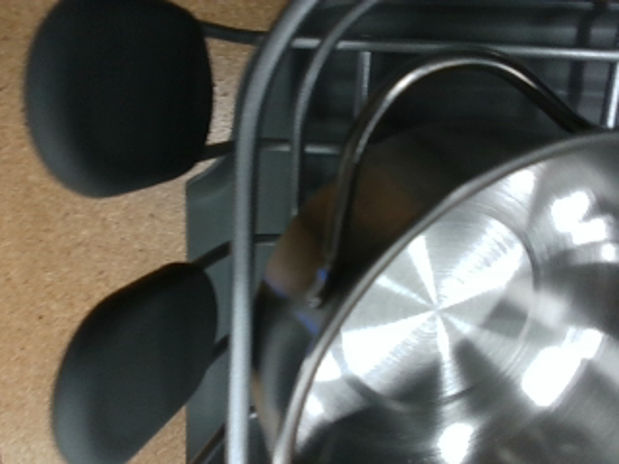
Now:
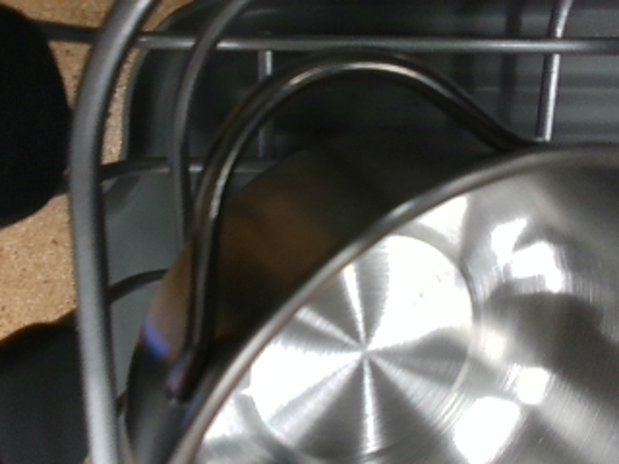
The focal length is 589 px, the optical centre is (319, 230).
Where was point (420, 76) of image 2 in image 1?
[514, 70]
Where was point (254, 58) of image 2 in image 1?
[354, 58]
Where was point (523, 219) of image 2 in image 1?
[585, 203]
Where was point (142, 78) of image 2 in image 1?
hidden
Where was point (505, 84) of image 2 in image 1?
[573, 88]
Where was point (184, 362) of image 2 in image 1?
[323, 279]
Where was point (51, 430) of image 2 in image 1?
[184, 349]
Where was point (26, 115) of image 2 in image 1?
[189, 94]
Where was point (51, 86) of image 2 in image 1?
[205, 73]
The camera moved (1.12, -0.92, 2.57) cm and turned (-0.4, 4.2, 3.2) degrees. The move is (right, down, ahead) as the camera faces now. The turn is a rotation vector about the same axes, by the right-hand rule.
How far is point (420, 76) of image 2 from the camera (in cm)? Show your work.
Match in image 1: (514, 70)
Lens distortion: small
With the camera's turn undone = (514, 70) rotated by (0.4, -4.2, -3.2) degrees = (458, 60)
Disparity in x = 458 - 420 = 38 px
Pixels from centre = 458 - 319 = 139 px
Depth = (focal length × move right - pixels from centre × move ahead) / disparity = (589 × 1.12 - 139 × 2.57) / 38 = (659.68 - 357.23) / 38 = 302.45 / 38 = 8.0 cm
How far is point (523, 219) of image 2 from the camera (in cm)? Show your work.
Match in image 1: (585, 203)
Lens distortion: small
With the camera's turn undone = (585, 203) rotated by (0.4, -4.2, -3.2) degrees = (533, 187)
Disparity in y = 187 - 219 = -32 px
Pixels from centre = 187 - 230 = -43 px
Depth = (focal length × move down - pixels from centre × move ahead) / disparity = (589 × (-0.92) - (-43) × 2.57) / (-32) = (-541.88 - (-110.51)) / (-32) = -431.37 / (-32) = 13.5 cm
